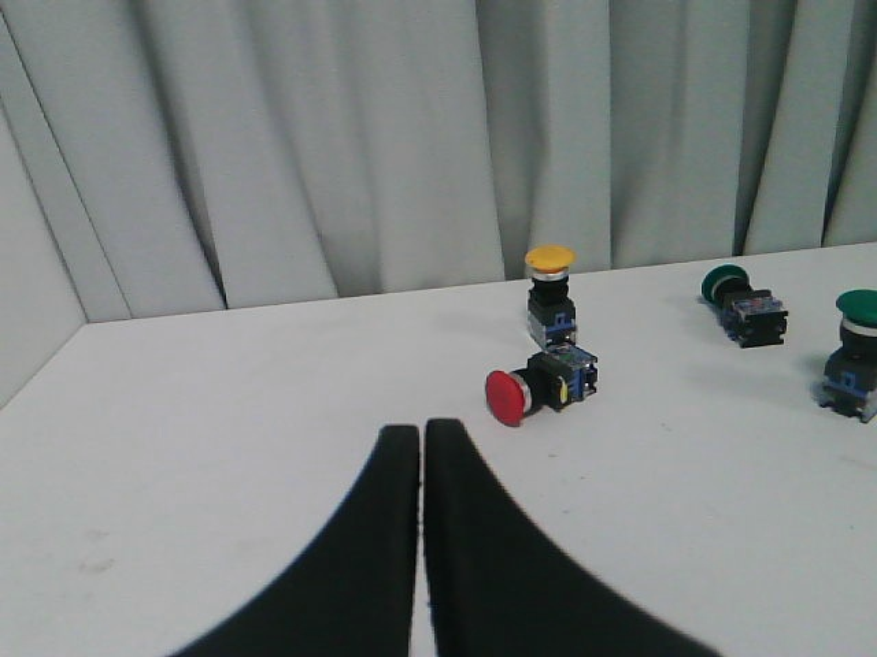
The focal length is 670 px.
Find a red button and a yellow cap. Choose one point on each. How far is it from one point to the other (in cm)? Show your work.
Red button: at (503, 390), depth ≈ 44.8 cm
Yellow cap: at (550, 259), depth ≈ 52.1 cm
Gap in the image plane ≈ 10.2 cm
Depth gap = 52.1 − 44.8 = 7.3 cm
Total distance = √(gap in the image plane² + depth gap²) = √(10.2² + 7.3²) = 12.5 cm
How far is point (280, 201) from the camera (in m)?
0.624
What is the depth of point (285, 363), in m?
0.575
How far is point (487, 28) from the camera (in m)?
0.572
